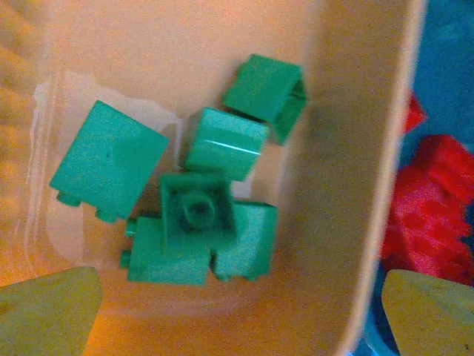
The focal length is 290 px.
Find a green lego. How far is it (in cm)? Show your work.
Position in the image: (106, 168)
Endpoints: (87, 202), (133, 119)
Span in pixels = sqrt((133 - 87)**2 + (202 - 119)**2) = 95 px
True span ~ 3.8 cm
Depth = focal length * true span / span in pixels = 290 * 3.8 / 95 = 11.6 cm
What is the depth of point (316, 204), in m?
0.150
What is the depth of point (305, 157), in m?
0.165
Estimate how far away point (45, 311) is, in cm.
6.9
